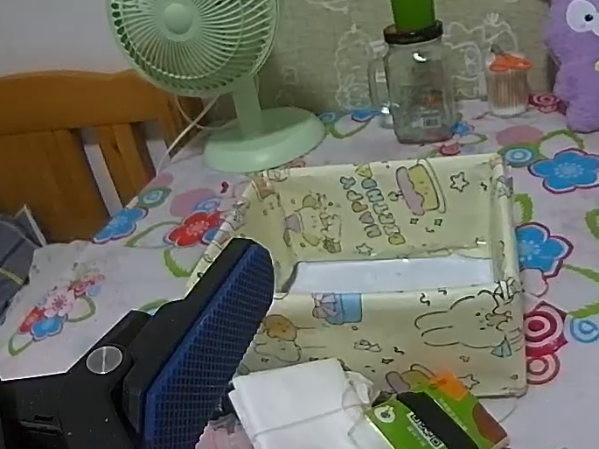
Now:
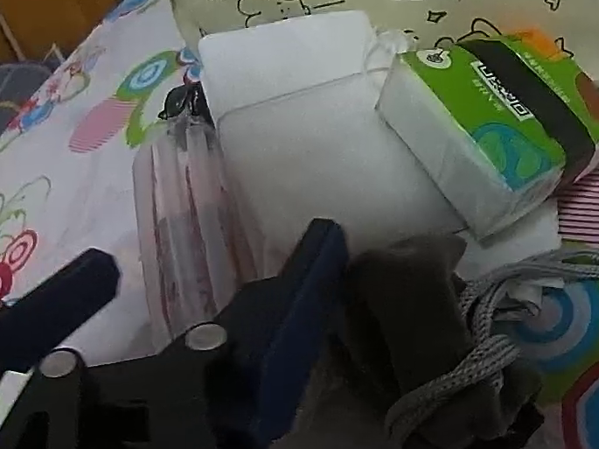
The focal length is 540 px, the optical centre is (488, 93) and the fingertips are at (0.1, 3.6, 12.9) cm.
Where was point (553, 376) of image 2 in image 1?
out of view
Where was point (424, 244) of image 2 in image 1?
out of view
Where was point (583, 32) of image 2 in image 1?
[485, 372]
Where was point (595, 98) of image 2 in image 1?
[485, 422]
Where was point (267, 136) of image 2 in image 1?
[287, 448]
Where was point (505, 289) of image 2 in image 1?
out of view
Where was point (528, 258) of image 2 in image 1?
out of view
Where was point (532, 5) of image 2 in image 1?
[451, 359]
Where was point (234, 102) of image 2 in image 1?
[266, 425]
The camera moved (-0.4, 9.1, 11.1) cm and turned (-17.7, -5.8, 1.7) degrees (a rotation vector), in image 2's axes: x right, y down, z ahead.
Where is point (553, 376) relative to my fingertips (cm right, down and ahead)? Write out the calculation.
Same point in image 1: out of view, so can't triangulate
Depth by eye ≈ 13.6 cm
Right of the camera ≈ 1.8 cm
Down from the camera ≈ 8.0 cm
Offset = (right, down, depth) − fingertips = (1.8, 8.0, 13.6) − (0.1, 3.6, 12.9) = (1.7, 4.4, 0.7) cm
Would closing now pinch that exact spot? no
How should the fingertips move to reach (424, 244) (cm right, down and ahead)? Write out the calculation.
Same point in image 1: out of view, so can't triangulate
Depth by eye ≈ 11.6 cm
Right of the camera ≈ -1.4 cm
Down from the camera ≈ 3.4 cm
Offset = (right, down, depth) − fingertips = (-1.4, 3.4, 11.6) − (0.1, 3.6, 12.9) = (-1.5, -0.2, -1.3) cm
Would closing now pinch that exact spot? yes
